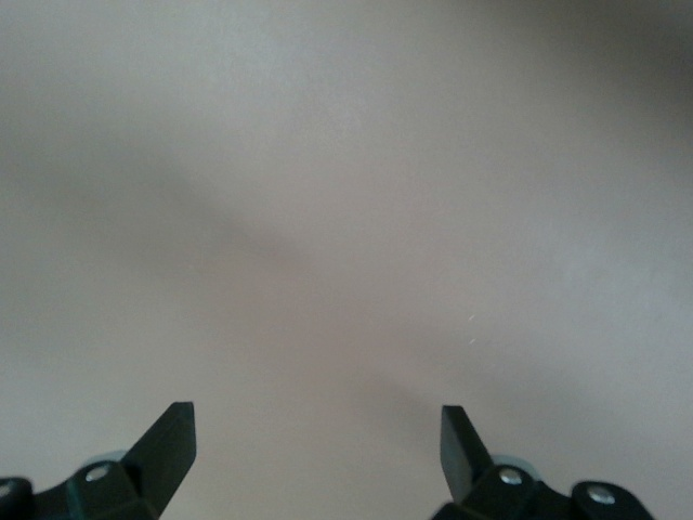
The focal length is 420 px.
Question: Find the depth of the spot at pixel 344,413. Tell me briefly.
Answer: Close to 42.0 cm.

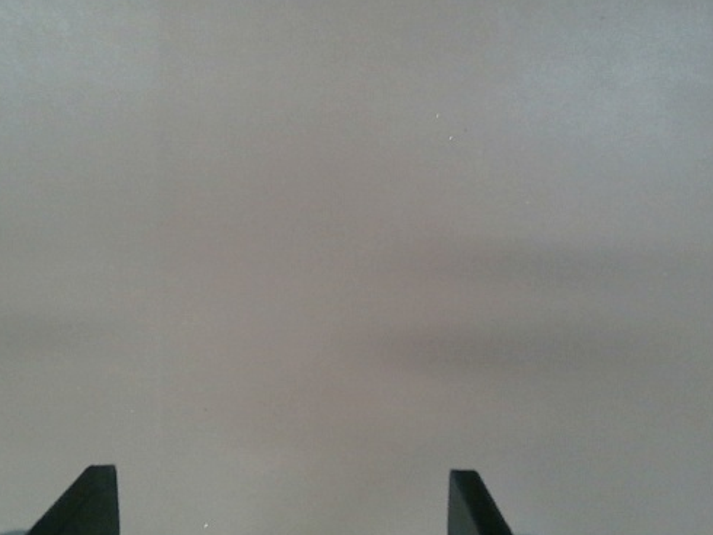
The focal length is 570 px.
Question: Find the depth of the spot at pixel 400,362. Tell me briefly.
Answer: Close to 56.7 cm.

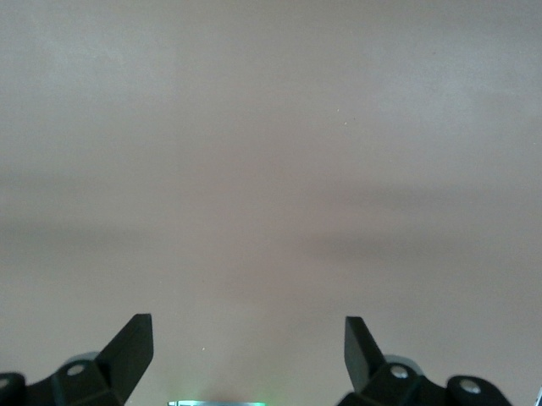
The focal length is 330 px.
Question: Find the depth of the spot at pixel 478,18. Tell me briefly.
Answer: Close to 47.4 cm.

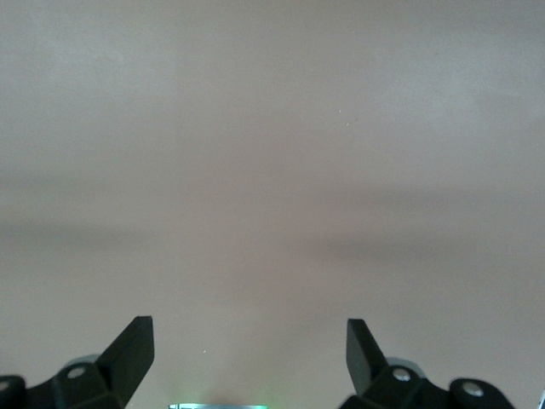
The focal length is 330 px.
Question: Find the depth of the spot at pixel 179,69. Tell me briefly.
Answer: Close to 47.8 cm.

